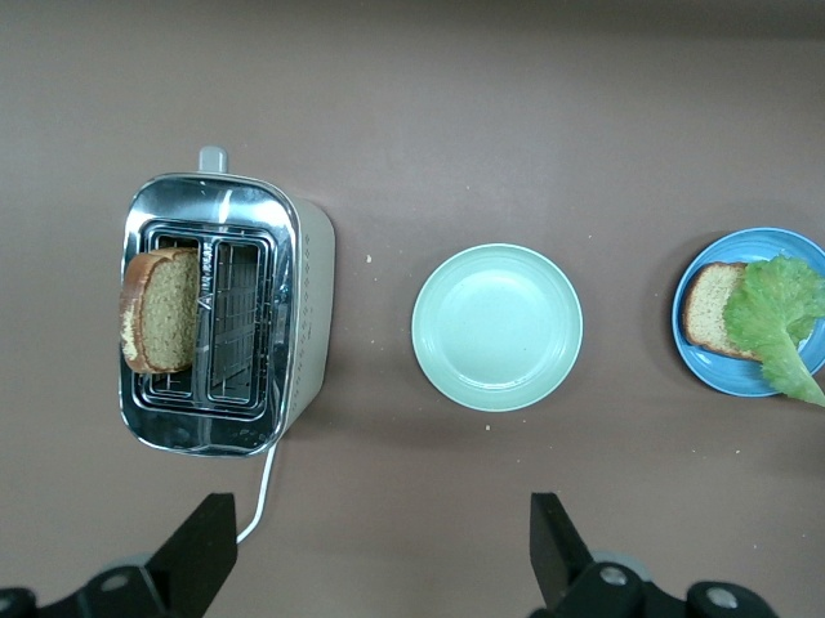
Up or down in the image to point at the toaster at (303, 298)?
up

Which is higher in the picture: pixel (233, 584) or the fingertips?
the fingertips

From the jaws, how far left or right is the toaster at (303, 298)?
left: 3.6 inches

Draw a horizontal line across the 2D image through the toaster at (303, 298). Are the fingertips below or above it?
below

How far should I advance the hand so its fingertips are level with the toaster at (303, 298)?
about 11.4 inches

